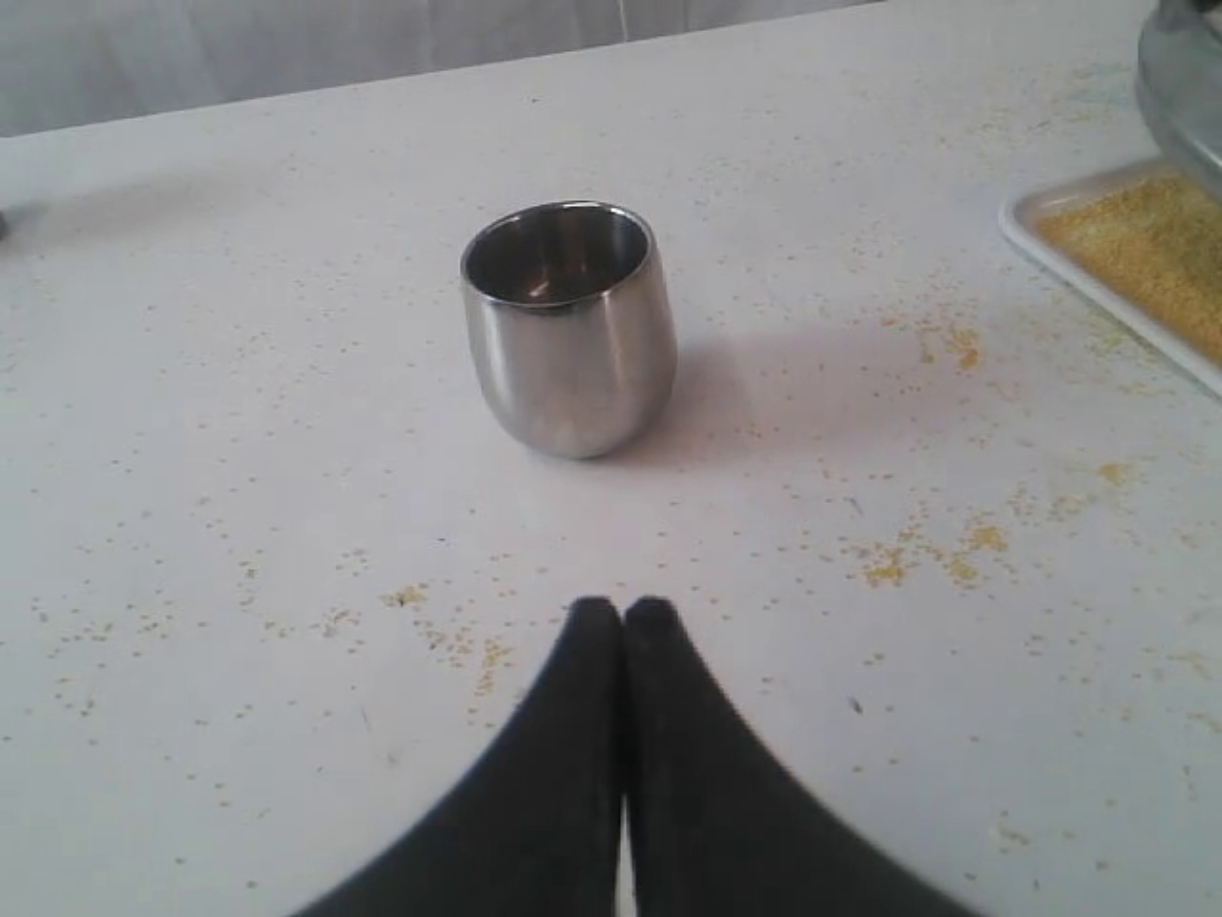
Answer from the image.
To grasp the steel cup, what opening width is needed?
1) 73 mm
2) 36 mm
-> 1) 73 mm
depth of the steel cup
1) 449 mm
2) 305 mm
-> 2) 305 mm
